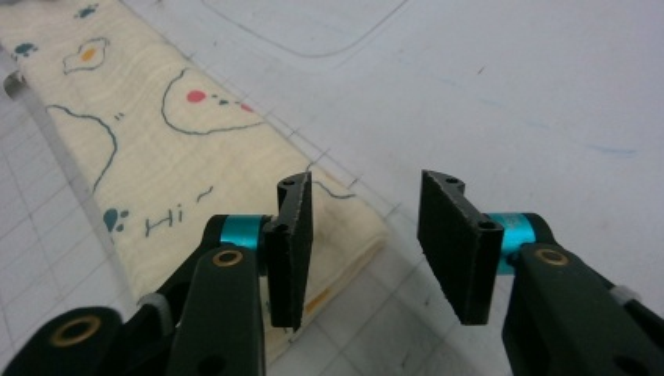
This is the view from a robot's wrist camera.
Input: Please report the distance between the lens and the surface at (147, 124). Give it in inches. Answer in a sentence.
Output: In this image, the depth of the surface at (147, 124) is roughly 6 inches.
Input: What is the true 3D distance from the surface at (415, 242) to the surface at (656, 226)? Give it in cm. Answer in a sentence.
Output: The 3D distance between the surface at (415, 242) and the surface at (656, 226) comes to 7 centimetres.
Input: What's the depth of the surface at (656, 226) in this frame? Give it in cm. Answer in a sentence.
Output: The distance between the lens and the surface at (656, 226) is 10 centimetres.
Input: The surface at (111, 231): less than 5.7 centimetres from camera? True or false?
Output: False.
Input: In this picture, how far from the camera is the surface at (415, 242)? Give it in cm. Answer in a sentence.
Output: From the viewpoint of this photo, the surface at (415, 242) is 12 centimetres away.
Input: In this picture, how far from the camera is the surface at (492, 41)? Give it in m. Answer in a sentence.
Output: The depth of the surface at (492, 41) is 0.15 metres.
